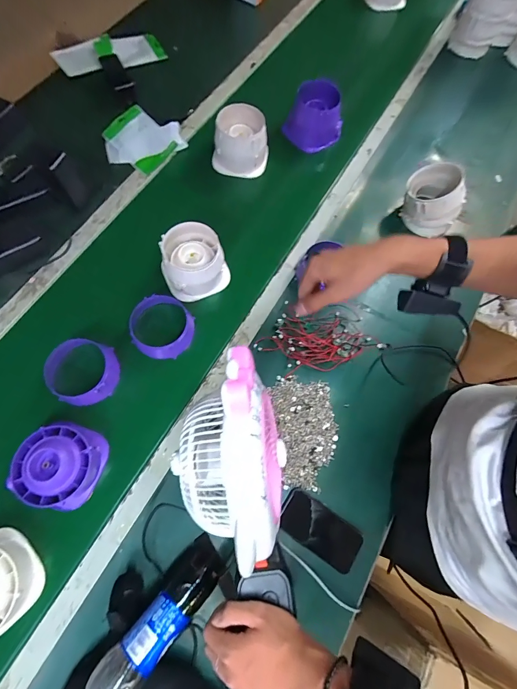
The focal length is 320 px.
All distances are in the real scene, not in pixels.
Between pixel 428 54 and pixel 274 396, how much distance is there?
1198 millimetres

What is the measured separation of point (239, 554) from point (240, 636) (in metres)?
0.12

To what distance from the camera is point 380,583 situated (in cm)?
73.1

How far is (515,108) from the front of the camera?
932 mm

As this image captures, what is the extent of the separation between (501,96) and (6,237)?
1417 millimetres

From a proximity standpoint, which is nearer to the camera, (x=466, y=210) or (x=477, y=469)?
(x=477, y=469)

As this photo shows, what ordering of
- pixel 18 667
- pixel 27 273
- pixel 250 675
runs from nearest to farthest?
1. pixel 250 675
2. pixel 18 667
3. pixel 27 273

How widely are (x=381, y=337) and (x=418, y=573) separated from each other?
0.43 metres

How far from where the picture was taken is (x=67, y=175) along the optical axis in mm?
695

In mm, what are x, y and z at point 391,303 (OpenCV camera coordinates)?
(292, -91, 710)

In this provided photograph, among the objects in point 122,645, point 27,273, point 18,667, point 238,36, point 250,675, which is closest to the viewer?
point 250,675

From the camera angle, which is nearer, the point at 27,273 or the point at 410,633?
the point at 410,633

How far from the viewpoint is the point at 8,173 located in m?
0.70

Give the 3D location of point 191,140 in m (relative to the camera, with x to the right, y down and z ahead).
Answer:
(-0.176, -0.534, 0.842)

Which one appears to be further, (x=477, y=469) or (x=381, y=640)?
(x=381, y=640)

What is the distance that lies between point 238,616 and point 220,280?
22.46 inches

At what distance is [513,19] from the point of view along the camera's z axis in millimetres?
981

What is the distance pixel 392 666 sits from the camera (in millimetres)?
358

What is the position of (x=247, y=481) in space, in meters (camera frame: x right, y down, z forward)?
(-0.013, 0.163, 0.383)

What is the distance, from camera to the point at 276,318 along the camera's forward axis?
0.70 metres

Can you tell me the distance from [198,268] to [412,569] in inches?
26.21

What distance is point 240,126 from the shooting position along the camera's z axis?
0.80 metres

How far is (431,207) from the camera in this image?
73.5 cm
